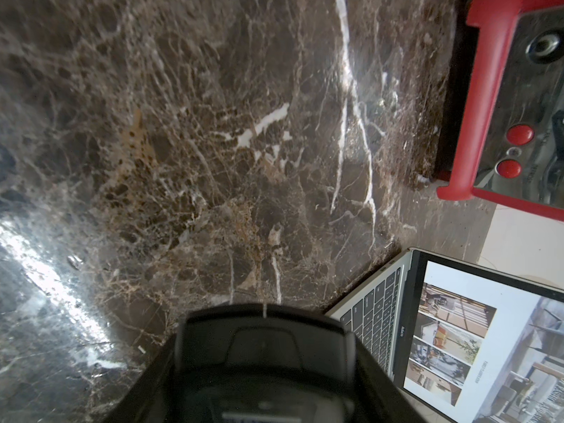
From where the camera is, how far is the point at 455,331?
31.4cm

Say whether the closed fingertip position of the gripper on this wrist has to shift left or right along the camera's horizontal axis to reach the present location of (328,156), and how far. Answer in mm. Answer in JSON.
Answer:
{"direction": "right", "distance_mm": 42}

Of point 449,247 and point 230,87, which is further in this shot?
point 449,247

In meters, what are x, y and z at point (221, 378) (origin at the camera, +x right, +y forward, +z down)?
(-0.016, 0.061, 0.041)

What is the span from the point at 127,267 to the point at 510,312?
0.350 m

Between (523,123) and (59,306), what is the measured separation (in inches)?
12.83

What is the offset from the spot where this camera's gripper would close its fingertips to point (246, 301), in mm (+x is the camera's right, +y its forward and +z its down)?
(-18, 78, 12)

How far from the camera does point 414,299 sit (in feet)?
1.073

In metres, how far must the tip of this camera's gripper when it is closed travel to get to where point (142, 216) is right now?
0.079

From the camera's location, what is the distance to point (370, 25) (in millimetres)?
159

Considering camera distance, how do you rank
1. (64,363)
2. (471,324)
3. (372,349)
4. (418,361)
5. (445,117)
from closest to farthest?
(64,363), (445,117), (471,324), (372,349), (418,361)

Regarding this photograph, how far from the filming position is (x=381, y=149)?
209 mm

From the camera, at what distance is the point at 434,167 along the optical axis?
27.8 cm

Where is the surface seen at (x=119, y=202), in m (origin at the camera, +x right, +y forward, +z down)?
(-0.076, 0.104, -0.004)

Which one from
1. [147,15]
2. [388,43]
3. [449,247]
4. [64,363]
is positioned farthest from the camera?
[449,247]

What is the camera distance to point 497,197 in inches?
9.48

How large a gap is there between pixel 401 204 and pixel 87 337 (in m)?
0.279

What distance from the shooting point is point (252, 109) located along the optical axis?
0.128m

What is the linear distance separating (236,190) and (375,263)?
0.197m

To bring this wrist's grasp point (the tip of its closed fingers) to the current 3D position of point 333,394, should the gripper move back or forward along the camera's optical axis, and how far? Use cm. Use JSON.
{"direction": "back", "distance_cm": 3.0}

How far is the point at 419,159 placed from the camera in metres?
0.253

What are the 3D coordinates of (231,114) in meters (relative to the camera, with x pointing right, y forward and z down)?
(-0.027, 0.122, -0.048)

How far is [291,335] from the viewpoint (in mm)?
65

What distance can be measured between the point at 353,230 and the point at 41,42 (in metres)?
0.223

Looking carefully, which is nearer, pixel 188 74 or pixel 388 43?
pixel 188 74

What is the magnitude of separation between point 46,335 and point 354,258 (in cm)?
23.2

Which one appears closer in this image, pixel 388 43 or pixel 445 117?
pixel 388 43
